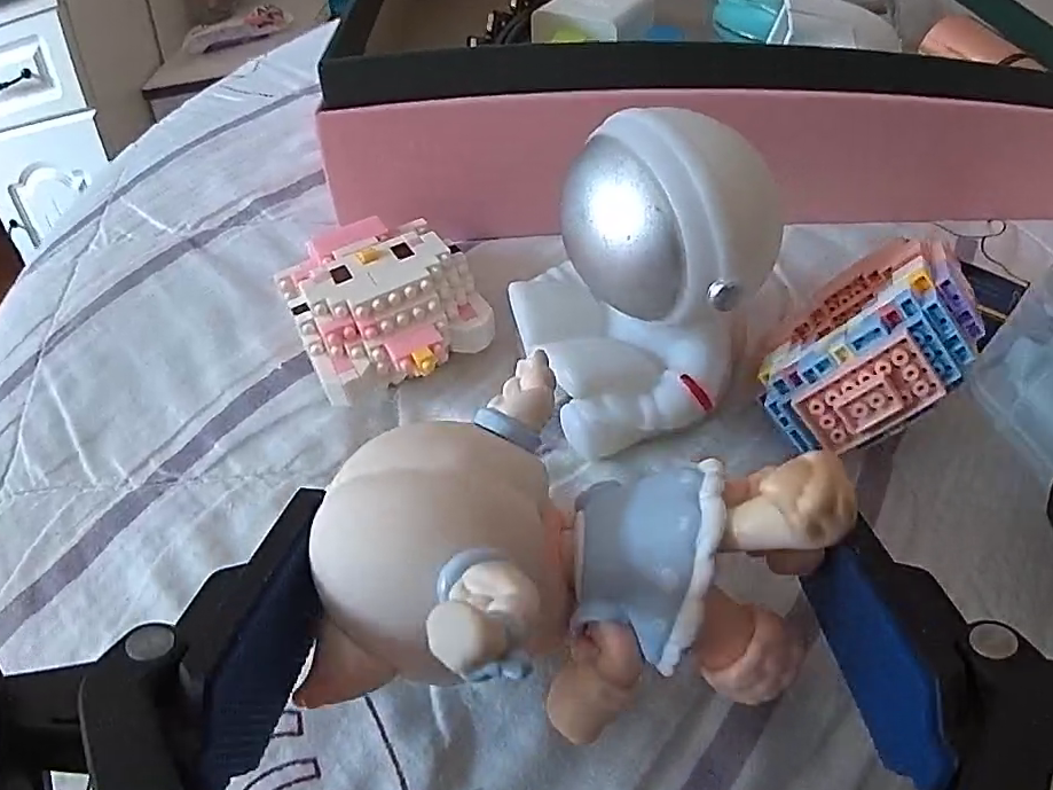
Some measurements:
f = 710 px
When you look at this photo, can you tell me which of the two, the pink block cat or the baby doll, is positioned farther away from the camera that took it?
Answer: the pink block cat
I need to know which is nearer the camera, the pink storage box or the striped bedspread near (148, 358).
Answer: the striped bedspread
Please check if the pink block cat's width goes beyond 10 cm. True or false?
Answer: false
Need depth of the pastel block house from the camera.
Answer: roughly 12.1 cm
